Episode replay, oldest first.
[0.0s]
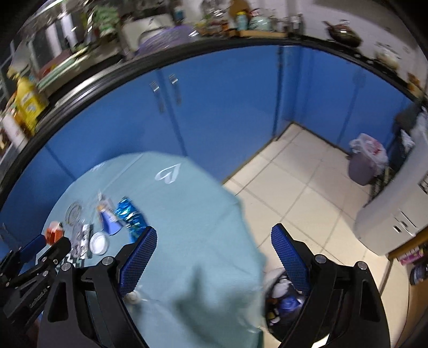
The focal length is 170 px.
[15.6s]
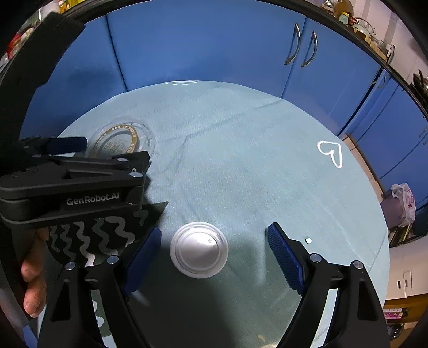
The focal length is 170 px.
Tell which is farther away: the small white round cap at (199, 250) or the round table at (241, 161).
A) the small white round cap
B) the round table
B

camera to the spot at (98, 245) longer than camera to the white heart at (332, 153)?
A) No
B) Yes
A

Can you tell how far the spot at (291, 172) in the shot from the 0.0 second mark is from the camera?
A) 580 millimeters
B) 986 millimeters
B

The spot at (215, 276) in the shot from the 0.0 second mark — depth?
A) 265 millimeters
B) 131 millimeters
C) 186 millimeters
C

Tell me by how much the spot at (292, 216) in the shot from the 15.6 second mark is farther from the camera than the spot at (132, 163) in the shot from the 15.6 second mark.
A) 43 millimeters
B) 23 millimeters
B

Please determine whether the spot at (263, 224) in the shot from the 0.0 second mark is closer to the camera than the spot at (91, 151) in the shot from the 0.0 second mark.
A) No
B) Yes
A

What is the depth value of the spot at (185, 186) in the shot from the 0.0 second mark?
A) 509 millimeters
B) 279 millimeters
B

